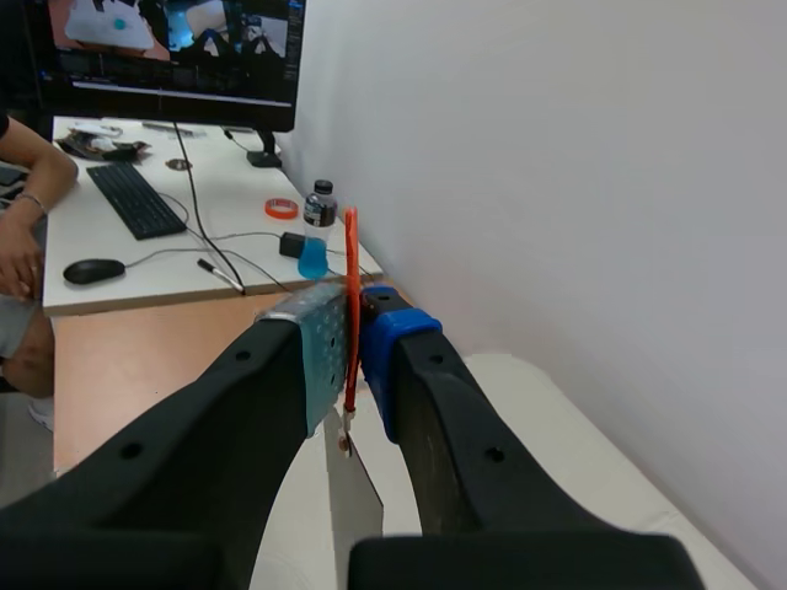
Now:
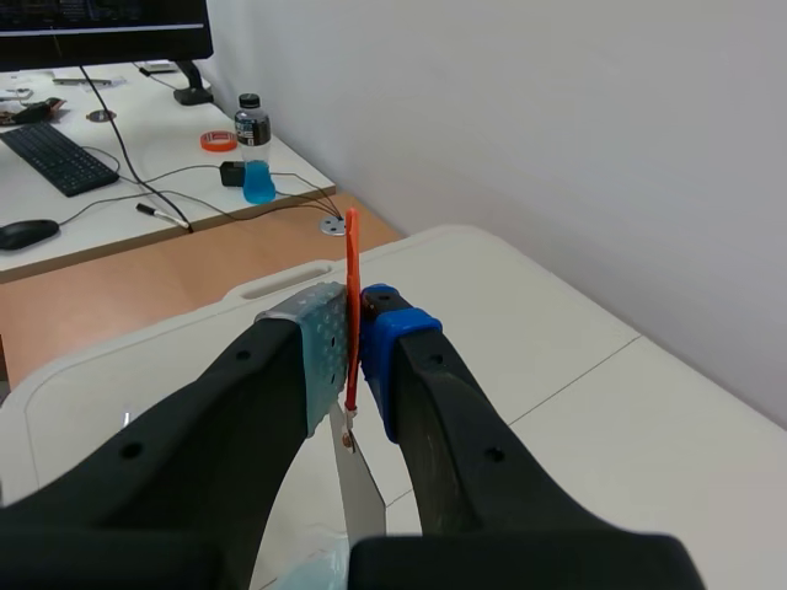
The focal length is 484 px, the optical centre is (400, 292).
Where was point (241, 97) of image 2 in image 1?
[316, 183]
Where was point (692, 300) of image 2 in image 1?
[723, 471]
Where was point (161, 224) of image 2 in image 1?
[217, 283]
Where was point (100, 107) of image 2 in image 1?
[180, 156]
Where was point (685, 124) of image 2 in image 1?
[736, 307]
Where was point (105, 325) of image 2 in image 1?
[151, 376]
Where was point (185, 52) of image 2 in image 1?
[268, 124]
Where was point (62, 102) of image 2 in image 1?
[147, 146]
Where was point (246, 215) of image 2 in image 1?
[297, 287]
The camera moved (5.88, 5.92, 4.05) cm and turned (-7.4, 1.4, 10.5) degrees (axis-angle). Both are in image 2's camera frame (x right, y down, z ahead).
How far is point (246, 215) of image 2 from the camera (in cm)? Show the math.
In image 1: (297, 287)
Lens distortion: small
Without the rotation = (297, 287) rotated by (7.4, -1.4, -10.5) degrees = (279, 245)
Shift in x = 279 − 246 = 33 px
Pixels from centre = 279 − 400 = -121 px
Depth = (focal length × move right − pixels from centre × move ahead) ÷ shift = (484 × 5.88 − (-121) × 4.05) ÷ 33 = (2845.92 − (-490.05)) ÷ 33 = 3335.97 ÷ 33 = 101.1 cm
